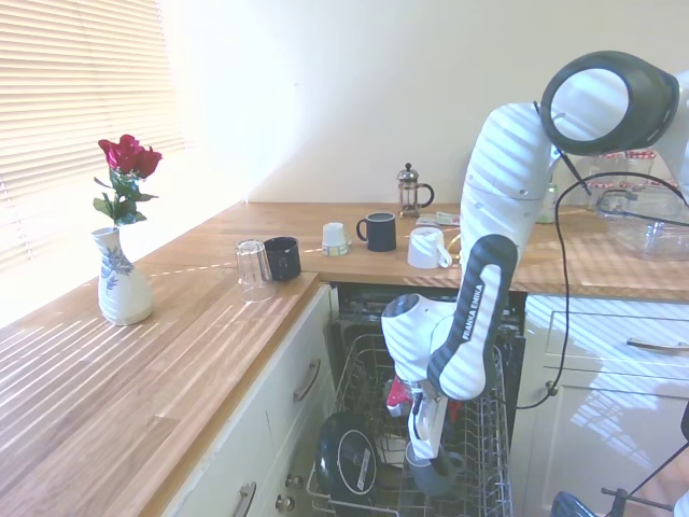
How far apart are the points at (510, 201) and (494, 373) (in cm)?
24.0
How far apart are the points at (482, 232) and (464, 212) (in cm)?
4.5
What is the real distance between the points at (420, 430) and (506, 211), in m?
0.381
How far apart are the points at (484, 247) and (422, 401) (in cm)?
32.3
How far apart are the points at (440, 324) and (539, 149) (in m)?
0.300
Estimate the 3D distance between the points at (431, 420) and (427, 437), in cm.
3.8
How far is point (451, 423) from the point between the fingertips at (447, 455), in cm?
5.8
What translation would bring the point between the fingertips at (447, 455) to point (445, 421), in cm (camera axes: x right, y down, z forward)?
0.0, -5.8, 1.9
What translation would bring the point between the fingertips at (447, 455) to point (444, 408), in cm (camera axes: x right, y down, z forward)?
-1.4, -10.2, -3.4
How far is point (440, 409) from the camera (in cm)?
78.2
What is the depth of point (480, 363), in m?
0.593
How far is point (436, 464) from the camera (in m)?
0.780
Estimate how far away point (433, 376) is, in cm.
62.2
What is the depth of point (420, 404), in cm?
73.3
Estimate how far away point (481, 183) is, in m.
0.566
